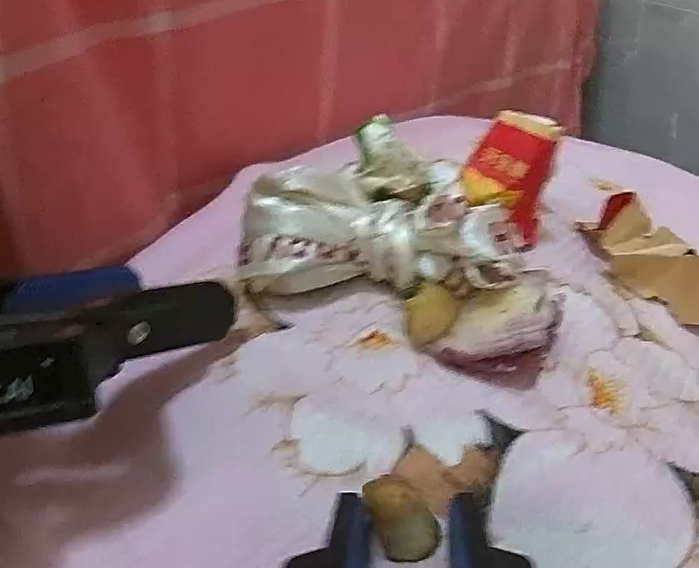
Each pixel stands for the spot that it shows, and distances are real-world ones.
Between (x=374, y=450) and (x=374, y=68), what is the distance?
10.58 inches

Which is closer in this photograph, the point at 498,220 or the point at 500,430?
the point at 500,430

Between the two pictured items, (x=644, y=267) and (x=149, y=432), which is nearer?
(x=149, y=432)

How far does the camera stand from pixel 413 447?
0.132 meters

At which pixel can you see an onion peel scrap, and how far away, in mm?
(497, 332), 152 mm

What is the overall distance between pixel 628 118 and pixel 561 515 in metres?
0.647

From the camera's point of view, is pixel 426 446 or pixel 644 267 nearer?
pixel 426 446

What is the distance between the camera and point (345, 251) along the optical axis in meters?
0.173

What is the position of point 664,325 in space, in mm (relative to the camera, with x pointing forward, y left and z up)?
(166, -109, -11)

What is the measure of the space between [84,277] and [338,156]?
0.498ft

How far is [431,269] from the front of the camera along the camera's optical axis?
0.543ft

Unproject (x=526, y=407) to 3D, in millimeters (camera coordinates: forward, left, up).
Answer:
(137, -47, -32)

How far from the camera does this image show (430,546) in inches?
4.18

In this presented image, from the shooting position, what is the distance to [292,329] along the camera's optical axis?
0.578 ft

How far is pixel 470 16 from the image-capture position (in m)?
0.370

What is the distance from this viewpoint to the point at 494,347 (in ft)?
0.491

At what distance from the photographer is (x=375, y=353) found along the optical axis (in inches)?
6.40

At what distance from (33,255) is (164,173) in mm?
82
